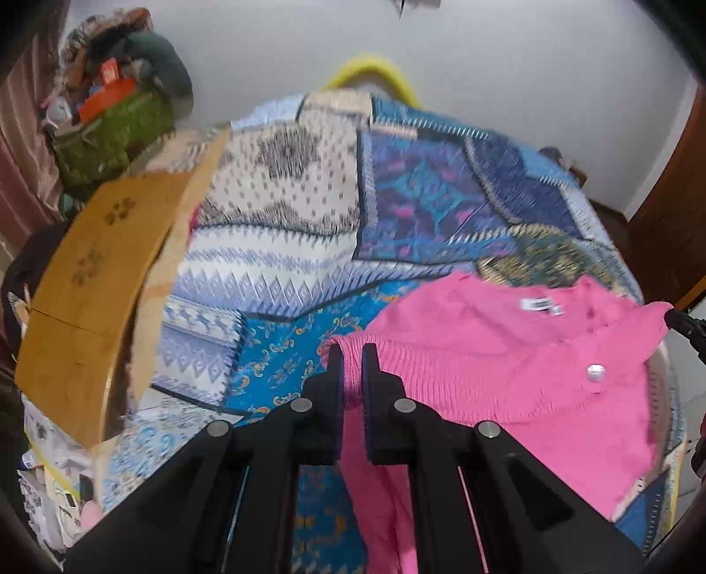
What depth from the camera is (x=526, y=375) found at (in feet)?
0.445

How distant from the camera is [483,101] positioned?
954mm

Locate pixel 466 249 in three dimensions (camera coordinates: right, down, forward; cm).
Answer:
(13.1, -4.2, 29.5)

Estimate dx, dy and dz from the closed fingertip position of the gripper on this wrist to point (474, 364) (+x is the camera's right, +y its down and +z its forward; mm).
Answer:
(70, 11, 10)

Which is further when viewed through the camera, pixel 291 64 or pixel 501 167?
pixel 291 64

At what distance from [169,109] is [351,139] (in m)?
1.245

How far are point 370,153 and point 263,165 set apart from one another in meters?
0.162

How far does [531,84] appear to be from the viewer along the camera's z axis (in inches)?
31.90

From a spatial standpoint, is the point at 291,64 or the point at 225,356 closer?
the point at 225,356

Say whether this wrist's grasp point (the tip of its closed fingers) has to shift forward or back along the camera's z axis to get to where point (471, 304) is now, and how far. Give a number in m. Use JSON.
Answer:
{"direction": "forward", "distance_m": 0.071}

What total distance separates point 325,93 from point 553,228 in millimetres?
480

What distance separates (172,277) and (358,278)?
0.684 ft

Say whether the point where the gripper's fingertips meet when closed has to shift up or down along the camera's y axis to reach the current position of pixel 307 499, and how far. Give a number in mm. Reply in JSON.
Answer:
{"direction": "down", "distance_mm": 98}

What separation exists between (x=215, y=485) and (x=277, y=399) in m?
0.198

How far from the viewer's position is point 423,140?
0.416 m

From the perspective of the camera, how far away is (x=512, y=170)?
1.350ft

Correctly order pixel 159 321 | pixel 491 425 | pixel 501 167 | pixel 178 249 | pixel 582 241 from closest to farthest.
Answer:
pixel 491 425
pixel 159 321
pixel 178 249
pixel 582 241
pixel 501 167

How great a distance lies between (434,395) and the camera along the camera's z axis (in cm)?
13.5

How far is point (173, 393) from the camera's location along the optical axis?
20.6cm

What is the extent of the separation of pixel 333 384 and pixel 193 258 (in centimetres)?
26.7

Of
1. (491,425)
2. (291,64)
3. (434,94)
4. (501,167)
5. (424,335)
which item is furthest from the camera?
(434,94)

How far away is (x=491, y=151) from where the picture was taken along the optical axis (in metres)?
0.425

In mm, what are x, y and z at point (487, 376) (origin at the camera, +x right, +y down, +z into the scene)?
(76, 52, 134)

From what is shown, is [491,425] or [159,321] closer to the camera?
[491,425]

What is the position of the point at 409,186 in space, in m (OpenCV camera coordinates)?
(0.077, -0.137, 0.353)

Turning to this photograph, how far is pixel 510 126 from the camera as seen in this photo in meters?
1.037

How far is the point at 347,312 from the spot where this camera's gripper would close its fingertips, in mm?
117
